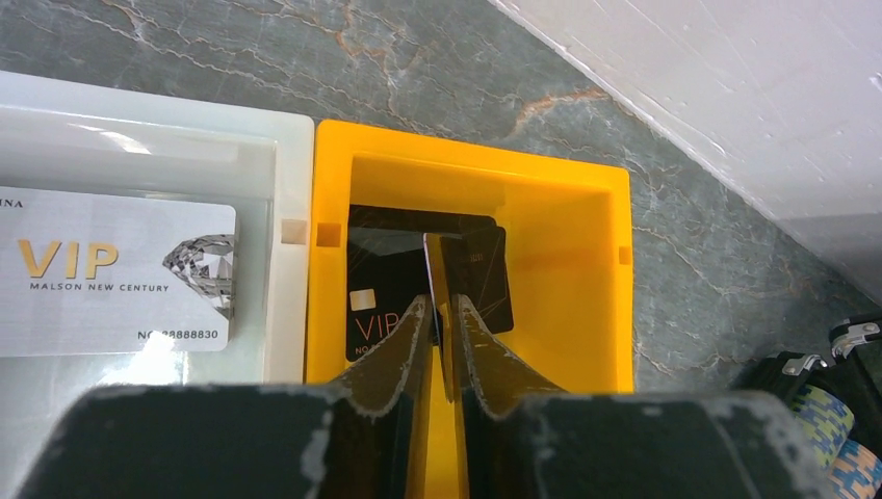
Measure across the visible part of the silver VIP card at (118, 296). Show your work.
True size ≈ 5.3 cm
Opposite edges: (118, 197), (118, 351)
Size in pixels = 351 − 197 = 154 px
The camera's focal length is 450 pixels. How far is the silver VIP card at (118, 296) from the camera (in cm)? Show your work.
Depth = focal length × true size / size in pixels = 450 × 5.3 / 154 = 15.5 cm
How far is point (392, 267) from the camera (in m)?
0.206
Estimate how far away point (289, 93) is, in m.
0.206
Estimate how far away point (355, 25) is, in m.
0.220
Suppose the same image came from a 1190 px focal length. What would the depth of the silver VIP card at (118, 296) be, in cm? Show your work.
Depth = focal length × true size / size in pixels = 1190 × 5.3 / 154 = 41.0 cm
